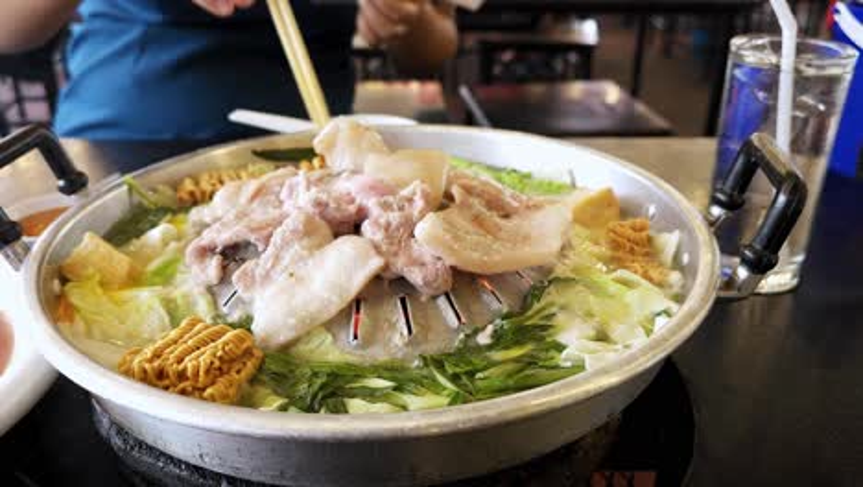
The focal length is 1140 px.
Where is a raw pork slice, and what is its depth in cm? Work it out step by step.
Pixel: (495, 227)
Endpoints: (417, 225), (565, 231)
Size in the image = sqrt((565 - 417)^2 + (231 - 225)^2) = 148 px
Actual size ≈ 7.1 cm
Distance from the camera = focal length * actual size / size in the image = 1140 * 7.1 / 148 = 54.7 cm
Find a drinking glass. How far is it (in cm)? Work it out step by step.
Pixel: (804, 133)
Endpoints: (762, 292), (801, 39)
Size in the image = sqrt((801 - 762)^2 + (292 - 39)^2) = 256 px
Actual size ≈ 14.8 cm
Distance from the camera = focal length * actual size / size in the image = 1140 * 14.8 / 256 = 65.9 cm
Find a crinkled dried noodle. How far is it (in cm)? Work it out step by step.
Pixel: (196, 360)
Endpoints: (118, 364), (262, 358)
Size in the image = sqrt((262 - 118)^2 + (364 - 358)^2) = 144 px
Actual size ≈ 6.1 cm
Distance from the camera = focal length * actual size / size in the image = 1140 * 6.1 / 144 = 48.3 cm
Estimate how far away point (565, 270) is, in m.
0.562
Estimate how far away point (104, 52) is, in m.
0.923
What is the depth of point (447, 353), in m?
0.514
